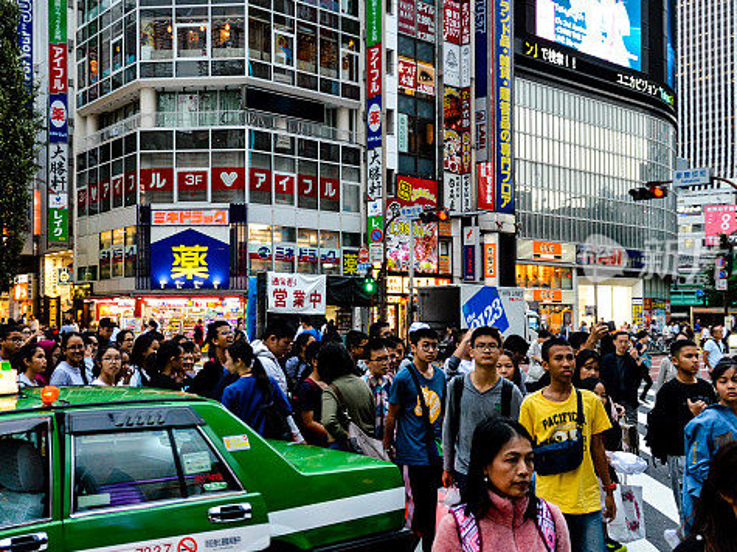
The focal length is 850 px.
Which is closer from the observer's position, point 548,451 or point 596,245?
point 548,451

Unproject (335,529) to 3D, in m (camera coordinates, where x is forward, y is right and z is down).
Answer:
(5.25, -0.20, 1.55)

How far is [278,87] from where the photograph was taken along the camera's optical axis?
1550 inches

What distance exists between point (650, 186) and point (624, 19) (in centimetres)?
4144

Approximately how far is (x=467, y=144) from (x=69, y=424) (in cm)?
4540

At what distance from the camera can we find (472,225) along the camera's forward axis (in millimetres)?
48924

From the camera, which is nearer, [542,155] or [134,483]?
[134,483]

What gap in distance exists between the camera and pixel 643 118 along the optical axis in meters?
66.9

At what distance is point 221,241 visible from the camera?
37.8m

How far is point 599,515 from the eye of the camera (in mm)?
5331

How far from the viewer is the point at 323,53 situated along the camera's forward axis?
41313 millimetres

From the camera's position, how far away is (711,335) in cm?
1788

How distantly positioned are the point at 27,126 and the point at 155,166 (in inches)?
237

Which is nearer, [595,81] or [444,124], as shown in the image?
[444,124]

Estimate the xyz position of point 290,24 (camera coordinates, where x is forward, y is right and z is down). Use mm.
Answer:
(39741, -3665, -11884)

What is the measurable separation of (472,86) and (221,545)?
4551 cm

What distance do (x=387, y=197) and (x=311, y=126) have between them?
5.20 metres

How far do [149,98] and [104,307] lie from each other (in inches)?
405

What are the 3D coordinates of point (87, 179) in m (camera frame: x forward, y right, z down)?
(43.83, -14.78, -5.11)

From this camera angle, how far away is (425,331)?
8107 mm

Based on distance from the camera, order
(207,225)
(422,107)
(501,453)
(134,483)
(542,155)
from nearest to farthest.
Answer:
(501,453), (134,483), (207,225), (422,107), (542,155)

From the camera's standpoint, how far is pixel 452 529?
9.83 feet

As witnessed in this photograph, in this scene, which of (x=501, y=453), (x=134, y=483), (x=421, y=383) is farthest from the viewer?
(x=421, y=383)
